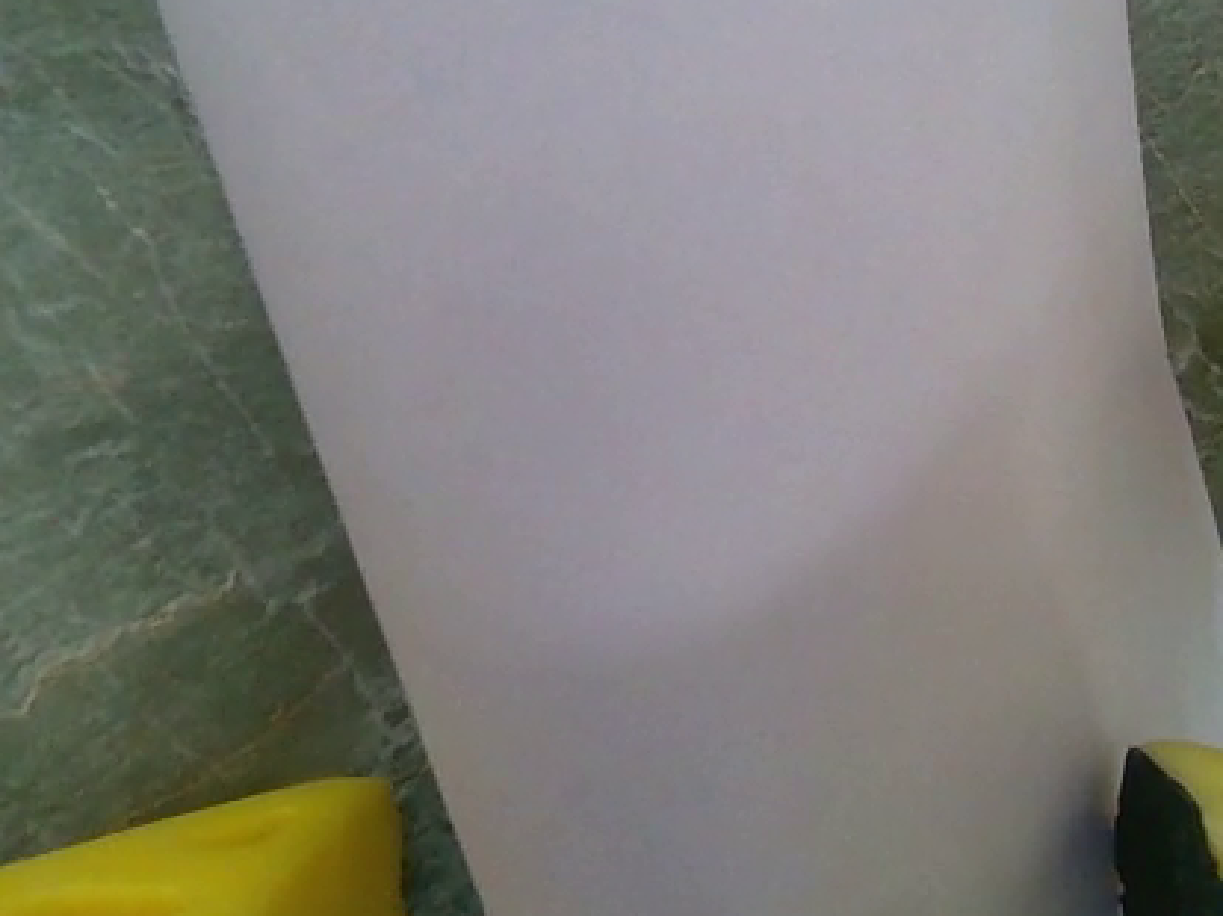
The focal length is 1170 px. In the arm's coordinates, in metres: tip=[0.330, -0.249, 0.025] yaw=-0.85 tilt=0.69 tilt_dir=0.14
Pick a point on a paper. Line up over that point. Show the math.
Paper: pixel (645, 22)
Where the gripper would land: (727, 784)
Gap right in the picture: about -0.007 m
Gap up in the picture: about 0.069 m
Picture right, in the arm's axes = (cos(yaw), sin(yaw)) = (cos(-0.85), sin(-0.85)) = (0.660, -0.751)
Picture up, in the arm's axes = (-sin(yaw), cos(yaw)) = (0.751, 0.660)
Move = gap right * picture right + gap up * picture up = -0.007 * (0.660, -0.751) + 0.069 * (0.751, 0.660) = (0.047, 0.051) m
New position = tip + move = (0.330, -0.249) + (0.047, 0.051) = (0.377, -0.198) m
Length of the move = sqrt(0.047^2 + 0.051^2) = 0.069 m
Lined up already (within 0.02 m)? 0.069 >= 0.02, so no
